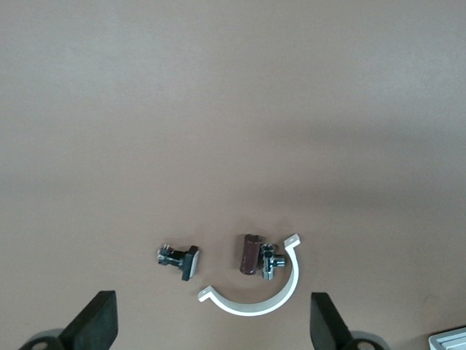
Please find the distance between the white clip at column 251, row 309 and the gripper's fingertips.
Close to 43.2 centimetres.
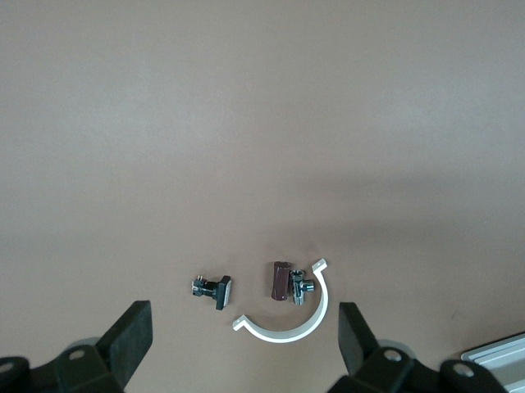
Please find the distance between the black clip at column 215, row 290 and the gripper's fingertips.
Close to 39.2 centimetres.
